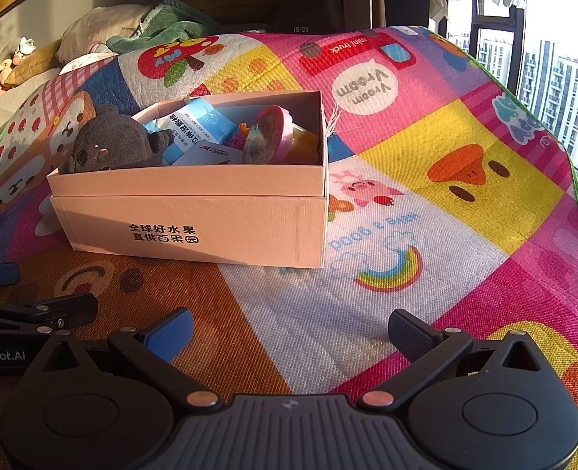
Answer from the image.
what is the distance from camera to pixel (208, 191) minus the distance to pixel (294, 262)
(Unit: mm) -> Approximately -25 mm.
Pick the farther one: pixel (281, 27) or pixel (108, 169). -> Looks like pixel (281, 27).
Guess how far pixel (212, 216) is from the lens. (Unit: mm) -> It's roughly 166 mm from the lens.
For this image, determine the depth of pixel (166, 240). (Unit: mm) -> Its depth is about 181 mm.
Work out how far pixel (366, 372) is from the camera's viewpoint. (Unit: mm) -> 130 mm or so.
